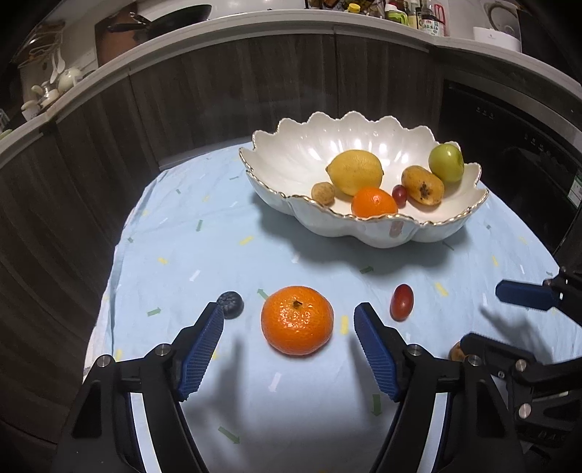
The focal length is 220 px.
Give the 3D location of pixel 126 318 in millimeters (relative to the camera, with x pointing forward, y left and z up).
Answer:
(159, 148, -65)

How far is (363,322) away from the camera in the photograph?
0.097 m

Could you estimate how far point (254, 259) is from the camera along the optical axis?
0.656 feet

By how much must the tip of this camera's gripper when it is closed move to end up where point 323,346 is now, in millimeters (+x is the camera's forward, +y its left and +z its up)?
(9, -24, -32)

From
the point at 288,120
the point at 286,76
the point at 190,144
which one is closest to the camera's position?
the point at 288,120

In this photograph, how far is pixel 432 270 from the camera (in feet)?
0.563

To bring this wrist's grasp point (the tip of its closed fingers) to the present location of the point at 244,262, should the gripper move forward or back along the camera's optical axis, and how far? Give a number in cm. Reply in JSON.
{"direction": "forward", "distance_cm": 6.8}

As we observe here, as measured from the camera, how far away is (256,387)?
12.2 centimetres

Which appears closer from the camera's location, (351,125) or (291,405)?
(291,405)

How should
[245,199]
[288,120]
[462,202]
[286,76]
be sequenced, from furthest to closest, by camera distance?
[286,76] → [288,120] → [245,199] → [462,202]

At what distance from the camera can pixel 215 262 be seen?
0.200 metres

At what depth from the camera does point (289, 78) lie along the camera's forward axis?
0.487m

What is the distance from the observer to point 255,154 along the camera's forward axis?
24.0 centimetres

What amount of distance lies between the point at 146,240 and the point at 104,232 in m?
0.755

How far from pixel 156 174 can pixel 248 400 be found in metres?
0.716

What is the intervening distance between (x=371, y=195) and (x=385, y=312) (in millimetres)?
98

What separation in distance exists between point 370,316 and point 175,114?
26.46 inches

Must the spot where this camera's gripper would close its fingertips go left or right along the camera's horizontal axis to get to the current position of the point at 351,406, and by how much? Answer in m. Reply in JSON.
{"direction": "right", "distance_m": 0.039}

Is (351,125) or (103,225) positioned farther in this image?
(103,225)

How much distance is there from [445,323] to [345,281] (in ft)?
0.301

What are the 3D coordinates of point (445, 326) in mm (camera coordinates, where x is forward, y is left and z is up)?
(134, -122, -61)

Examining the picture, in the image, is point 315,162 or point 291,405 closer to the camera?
point 291,405

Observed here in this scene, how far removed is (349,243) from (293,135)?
0.192m

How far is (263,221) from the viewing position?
0.775ft

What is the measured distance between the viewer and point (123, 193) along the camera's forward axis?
611 millimetres

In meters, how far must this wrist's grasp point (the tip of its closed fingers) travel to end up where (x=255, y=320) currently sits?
0.041

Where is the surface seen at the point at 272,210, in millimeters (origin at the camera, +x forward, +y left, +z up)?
(249, 17, 42)
